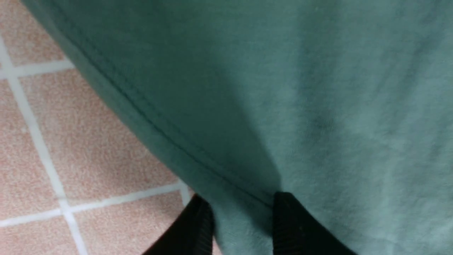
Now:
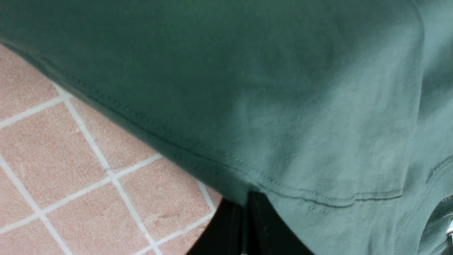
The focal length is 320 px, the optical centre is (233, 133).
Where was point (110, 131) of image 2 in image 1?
[78, 144]
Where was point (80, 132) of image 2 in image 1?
[27, 134]
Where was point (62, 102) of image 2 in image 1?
[4, 80]
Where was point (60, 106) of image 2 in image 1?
[1, 86]
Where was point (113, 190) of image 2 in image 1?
[63, 228]
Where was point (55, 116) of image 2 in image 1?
out of view
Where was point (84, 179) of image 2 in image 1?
[19, 204]
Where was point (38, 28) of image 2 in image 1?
out of view
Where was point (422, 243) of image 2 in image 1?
out of view
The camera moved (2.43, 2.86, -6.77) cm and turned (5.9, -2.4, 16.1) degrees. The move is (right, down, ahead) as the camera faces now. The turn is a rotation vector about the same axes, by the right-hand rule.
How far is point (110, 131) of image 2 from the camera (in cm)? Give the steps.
Same point in image 1: (78, 144)
Lens distortion: small
Corrected for the turn = (78, 144) rotated by (-5.9, 2.4, -16.1) degrees = (105, 217)
Disparity in y = 217 − 131 = 86 px
Pixels from centre = 217 − 133 = 84 px
Depth = (focal length × move down − pixels from centre × move ahead) / disparity = (320 × 2.86 − 84 × (-6.77)) / 86 = (915.2 − (-568.68)) / 86 = 1483.88 / 86 = 17.3 cm
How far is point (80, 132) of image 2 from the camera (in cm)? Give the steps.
Same point in image 1: (27, 134)
Lens distortion: small
Corrected for the turn = (27, 134) rotated by (-5.9, 2.4, -16.1) degrees = (55, 221)
Disparity in y = 221 − 132 = 89 px
Pixels from centre = 221 − 133 = 88 px
Depth = (focal length × move down − pixels from centre × move ahead) / disparity = (320 × 2.86 − 88 × (-6.77)) / 89 = (915.2 − (-595.76)) / 89 = 1510.96 / 89 = 17.0 cm
